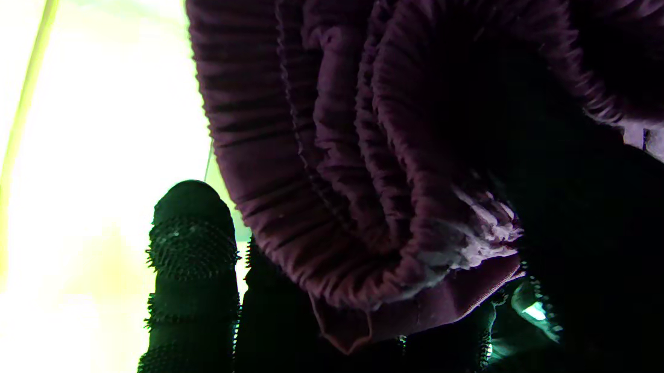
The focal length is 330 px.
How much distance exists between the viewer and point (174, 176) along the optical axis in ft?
1.986

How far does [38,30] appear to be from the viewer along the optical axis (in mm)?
406

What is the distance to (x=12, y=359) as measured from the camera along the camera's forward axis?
17.95 inches

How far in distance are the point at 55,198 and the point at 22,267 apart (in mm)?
97

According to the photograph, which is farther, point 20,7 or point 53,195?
point 53,195

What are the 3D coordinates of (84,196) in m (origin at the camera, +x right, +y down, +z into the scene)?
(-0.367, 0.015, 0.506)

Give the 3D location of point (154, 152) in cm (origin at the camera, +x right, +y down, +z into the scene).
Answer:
(-29.4, -5.6, 56.2)

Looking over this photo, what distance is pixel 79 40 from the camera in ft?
1.437

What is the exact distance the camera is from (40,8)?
0.398 metres

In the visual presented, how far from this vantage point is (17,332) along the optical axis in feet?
1.498

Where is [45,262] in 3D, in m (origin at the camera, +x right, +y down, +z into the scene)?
(-0.402, 0.107, 0.477)

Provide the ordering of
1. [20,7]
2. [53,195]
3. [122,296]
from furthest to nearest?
[122,296] → [53,195] → [20,7]

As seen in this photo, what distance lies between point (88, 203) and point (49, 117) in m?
0.135

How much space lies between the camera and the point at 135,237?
0.587 metres

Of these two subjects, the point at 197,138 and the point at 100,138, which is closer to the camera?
the point at 100,138

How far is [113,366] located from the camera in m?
0.597

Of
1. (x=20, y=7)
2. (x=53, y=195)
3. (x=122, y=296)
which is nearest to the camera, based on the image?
(x=20, y=7)

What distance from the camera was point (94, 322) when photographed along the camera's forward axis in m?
0.551

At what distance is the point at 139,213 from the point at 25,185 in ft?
0.529

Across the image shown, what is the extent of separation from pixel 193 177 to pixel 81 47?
261 mm

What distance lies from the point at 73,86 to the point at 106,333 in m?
0.404

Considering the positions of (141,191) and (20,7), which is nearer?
(20,7)

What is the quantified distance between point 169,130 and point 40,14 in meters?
0.212
